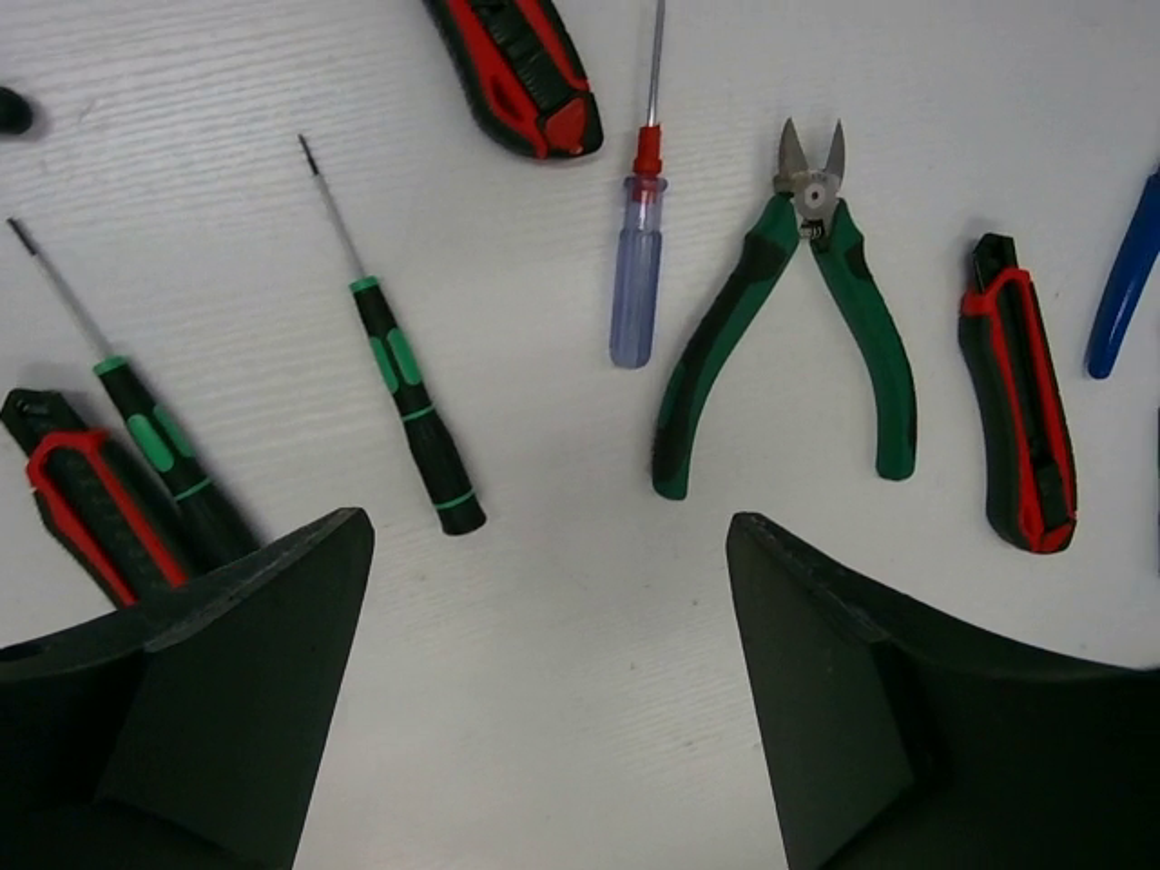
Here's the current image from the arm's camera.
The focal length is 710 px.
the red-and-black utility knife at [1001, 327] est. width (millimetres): 32
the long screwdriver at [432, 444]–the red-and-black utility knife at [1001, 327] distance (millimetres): 238
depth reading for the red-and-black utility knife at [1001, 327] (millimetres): 294
